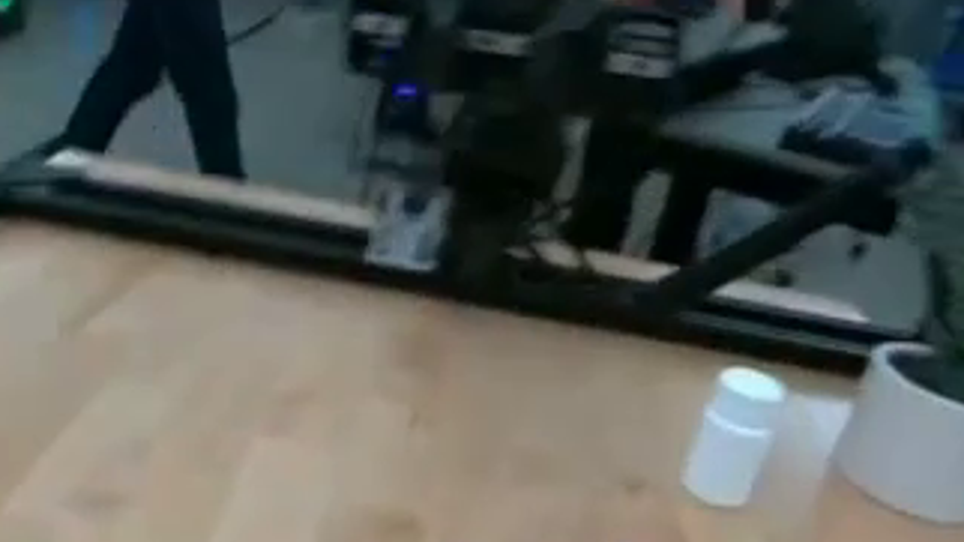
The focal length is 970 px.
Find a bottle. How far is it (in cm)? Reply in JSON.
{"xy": [749, 396], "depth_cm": 53.3}
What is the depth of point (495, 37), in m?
0.507
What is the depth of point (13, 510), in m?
0.447
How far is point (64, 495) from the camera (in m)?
0.463
